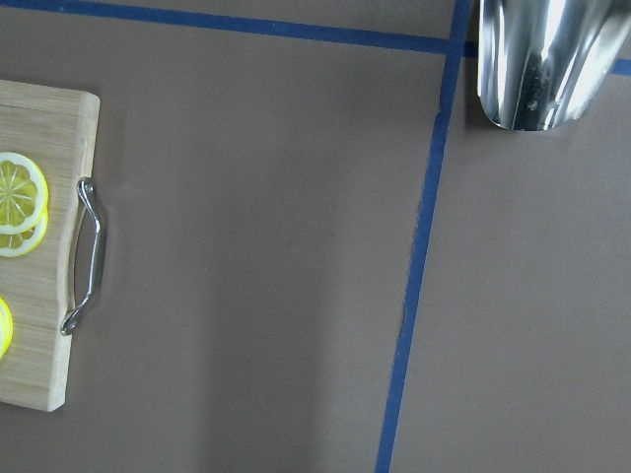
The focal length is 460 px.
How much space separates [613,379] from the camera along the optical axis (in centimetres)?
31.6

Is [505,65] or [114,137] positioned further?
[114,137]

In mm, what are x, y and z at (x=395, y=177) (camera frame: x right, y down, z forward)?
(56, -40, 322)

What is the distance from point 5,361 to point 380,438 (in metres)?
0.288

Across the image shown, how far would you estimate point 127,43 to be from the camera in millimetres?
336

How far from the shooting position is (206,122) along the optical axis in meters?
0.334

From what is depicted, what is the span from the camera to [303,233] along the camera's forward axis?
33.2cm

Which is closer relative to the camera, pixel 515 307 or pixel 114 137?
pixel 515 307

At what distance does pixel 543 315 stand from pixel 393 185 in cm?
13.8

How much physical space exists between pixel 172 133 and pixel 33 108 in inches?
3.99

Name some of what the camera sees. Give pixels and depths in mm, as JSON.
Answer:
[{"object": "metal scoop", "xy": [541, 59], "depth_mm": 290}]

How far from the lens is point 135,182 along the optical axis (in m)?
0.341

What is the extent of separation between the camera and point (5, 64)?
346mm

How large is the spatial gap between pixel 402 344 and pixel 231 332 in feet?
0.416

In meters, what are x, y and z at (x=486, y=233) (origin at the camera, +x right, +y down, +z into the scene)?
(0.119, -0.001, 0.319)

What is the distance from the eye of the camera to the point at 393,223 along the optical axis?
0.324m

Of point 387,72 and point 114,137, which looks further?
point 114,137

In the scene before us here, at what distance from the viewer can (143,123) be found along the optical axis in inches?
13.31
